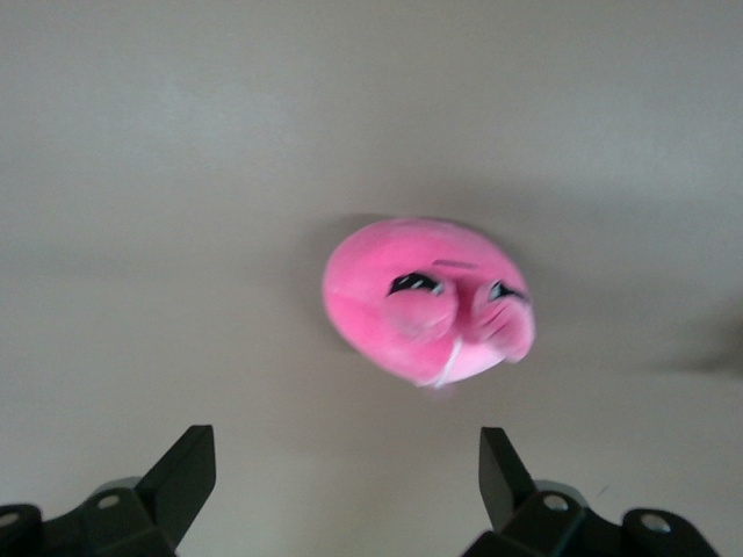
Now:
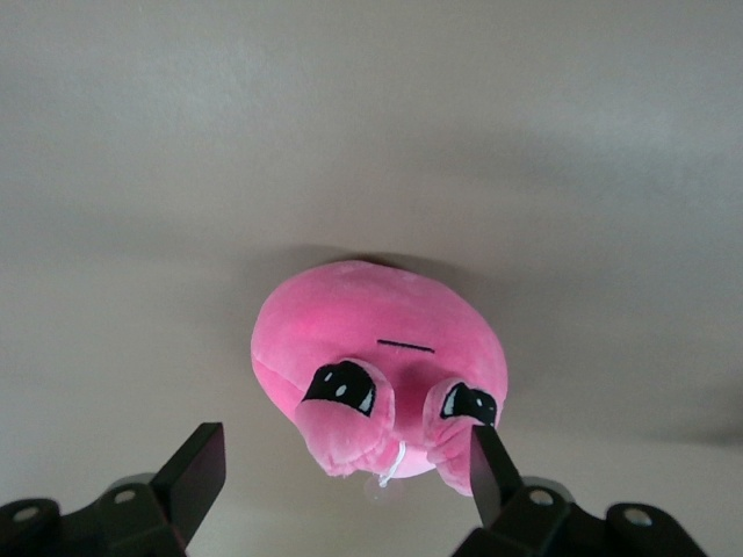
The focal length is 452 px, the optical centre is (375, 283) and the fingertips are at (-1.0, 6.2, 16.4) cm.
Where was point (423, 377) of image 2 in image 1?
[470, 285]
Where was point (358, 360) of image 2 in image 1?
[421, 272]
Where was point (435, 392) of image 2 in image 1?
[482, 289]
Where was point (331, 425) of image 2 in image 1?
[414, 302]
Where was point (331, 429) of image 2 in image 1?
[415, 304]
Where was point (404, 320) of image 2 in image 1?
[453, 247]
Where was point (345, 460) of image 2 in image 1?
[427, 324]
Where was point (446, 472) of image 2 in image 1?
[493, 348]
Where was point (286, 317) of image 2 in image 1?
[357, 255]
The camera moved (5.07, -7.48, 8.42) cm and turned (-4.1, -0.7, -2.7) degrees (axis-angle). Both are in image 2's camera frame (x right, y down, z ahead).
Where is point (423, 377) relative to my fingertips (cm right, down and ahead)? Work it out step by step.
Same point in image 1: (470, 285)
Lens distortion: small
With the camera's turn undone = (470, 285) rotated by (4.1, 0.7, 2.7) degrees = (477, 257)
Parallax in y = 257 - 377 = -120 px
Pixels from centre = 257 - 283 = -26 px
Depth = (focal length × move down - pixels from centre × move ahead) / parallax = (452 × (-7.48) - (-26) × 8.42) / (-120) = (-3380.96 - (-218.92)) / (-120) = -3162.04 / (-120) = 26.4 cm
Right of the camera = (x - centre x) × depth / focal length = (423 - 375) × 26.4 / 452 = 2.8 cm
Down from the camera = (y - centre y) × depth / focal length = (377 - 283) × 26.4 / 452 = 5.5 cm
From the fingertips = (right, down, depth) - fingertips = (2.8, 5.5, 26.4) - (-1.0, 6.2, 16.4) = (3.8, -0.7, 10.0) cm
Between the fingers? no
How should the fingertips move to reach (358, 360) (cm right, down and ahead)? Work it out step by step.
Same point in image 1: (421, 272)
Lens distortion: small
With the camera's turn undone = (421, 272) rotated by (4.1, 0.7, 2.7) degrees = (428, 242)
Parallax in y = 242 - 360 = -118 px
Pixels from centre = 242 - 283 = -41 px
Depth = (focal length × move down - pixels from centre × move ahead) / parallax = (452 × (-7.48) - (-41) × 8.42) / (-118) = (-3380.96 - (-345.22)) / (-118) = -3035.74 / (-118) = 25.7 cm
Right of the camera = (x - centre x) × depth / focal length = (358 - 375) × 25.7 / 452 = -1.0 cm
Down from the camera = (y - centre y) × depth / focal length = (360 - 283) × 25.7 / 452 = 4.4 cm
From the fingertips = (right, down, depth) - fingertips = (-1.0, 4.4, 25.7) - (-1.0, 6.2, 16.4) = (0.0, -1.8, 9.3) cm
Between the fingers? no
